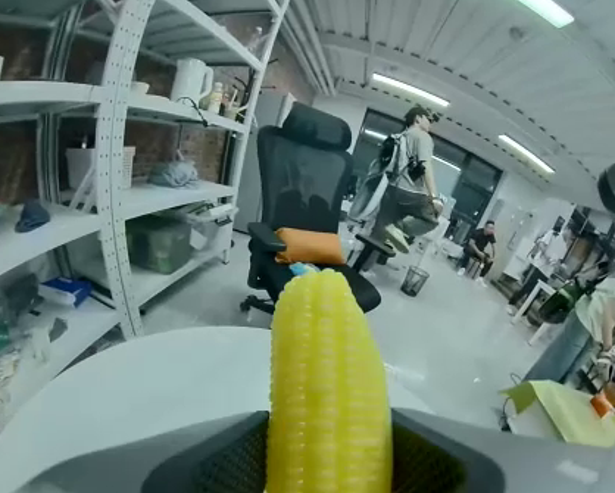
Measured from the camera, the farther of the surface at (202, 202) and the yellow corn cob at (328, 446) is the surface at (202, 202).
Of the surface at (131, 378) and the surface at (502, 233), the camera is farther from the surface at (502, 233).
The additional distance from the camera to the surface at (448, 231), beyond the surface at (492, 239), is 1.19 metres.
